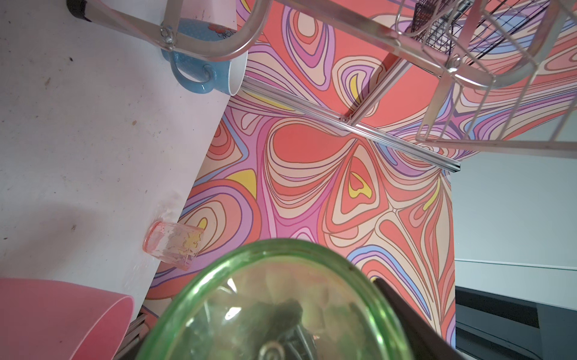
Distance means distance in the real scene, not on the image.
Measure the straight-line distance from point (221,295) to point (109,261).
The distance of point (221,295) from point (109,261) is about 0.359 metres.

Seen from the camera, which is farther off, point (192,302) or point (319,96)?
Of the two, point (192,302) and point (319,96), the farther is point (319,96).

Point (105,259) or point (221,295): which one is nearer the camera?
Between point (221,295) and point (105,259), the nearer to the camera turns out to be point (221,295).

